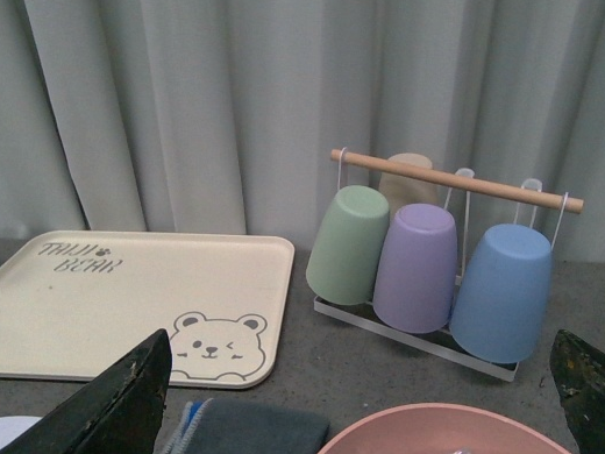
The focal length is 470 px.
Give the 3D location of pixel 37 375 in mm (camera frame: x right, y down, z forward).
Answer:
(-264, 148, 462)

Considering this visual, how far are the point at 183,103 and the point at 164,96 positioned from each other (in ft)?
0.072

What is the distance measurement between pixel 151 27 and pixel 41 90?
179 mm

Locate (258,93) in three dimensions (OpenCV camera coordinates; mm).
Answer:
(-52, -161, 565)

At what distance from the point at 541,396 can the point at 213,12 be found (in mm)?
519

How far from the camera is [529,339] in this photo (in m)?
0.388

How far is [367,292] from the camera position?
18.12 inches

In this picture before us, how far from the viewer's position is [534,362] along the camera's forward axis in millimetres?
469

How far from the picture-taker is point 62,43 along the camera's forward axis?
519 millimetres

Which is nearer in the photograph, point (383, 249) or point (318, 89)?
point (383, 249)

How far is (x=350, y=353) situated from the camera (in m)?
0.485

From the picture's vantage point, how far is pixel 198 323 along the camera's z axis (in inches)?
20.75

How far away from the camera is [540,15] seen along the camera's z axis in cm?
50.5

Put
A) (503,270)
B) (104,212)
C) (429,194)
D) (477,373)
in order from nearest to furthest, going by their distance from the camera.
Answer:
(503,270) → (477,373) → (429,194) → (104,212)

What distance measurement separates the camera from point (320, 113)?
55.2cm

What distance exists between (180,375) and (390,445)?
0.233 m

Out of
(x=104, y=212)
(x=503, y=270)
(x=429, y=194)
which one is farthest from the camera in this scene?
(x=104, y=212)

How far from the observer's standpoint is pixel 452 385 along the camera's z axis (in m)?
0.444

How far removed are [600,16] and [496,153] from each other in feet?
0.612

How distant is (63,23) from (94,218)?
0.264 meters

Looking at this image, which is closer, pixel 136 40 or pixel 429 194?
pixel 429 194

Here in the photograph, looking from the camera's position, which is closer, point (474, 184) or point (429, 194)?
point (474, 184)

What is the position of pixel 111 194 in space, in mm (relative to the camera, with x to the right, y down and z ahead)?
(-262, -44, 641)
